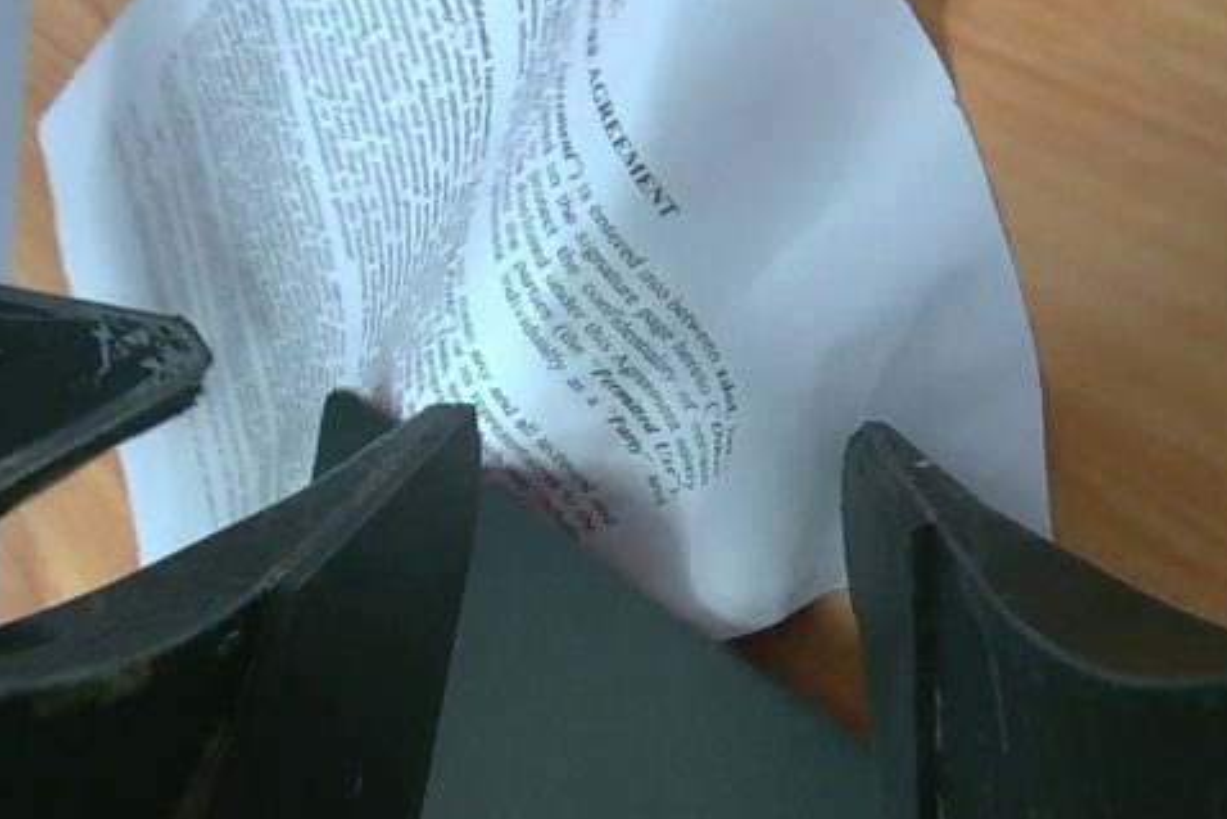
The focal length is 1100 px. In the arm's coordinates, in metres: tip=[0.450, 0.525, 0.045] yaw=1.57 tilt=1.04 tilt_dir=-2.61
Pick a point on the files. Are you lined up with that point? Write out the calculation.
Files: at (650, 127)
Where the gripper would land, going straight down: (748, 416)
Error right in the picture ≈ -0.012 m
Error up in the picture ≈ 0.043 m
Picture right, in the arm's axes = (cos(yaw), sin(yaw)) = (cos(1.57), sin(1.57)) = (0.001, 1.000)
Picture up, in the arm's axes = (-sin(yaw), cos(yaw)) = (-1.000, 0.001)
Move = error right × picture right + error up × picture up = -0.012 × (0.001, 1.000) + 0.043 × (-1.000, 0.001) = (-0.043, -0.012) m
Target = tip + move = (0.450, 0.525) + (-0.043, -0.012) = (0.407, 0.513) m
Length of the move = √((-0.043)² + (-0.012)²) = 0.045 m
Lined up (within 0.02 m)? 0.045 ≥ 0.02, so no
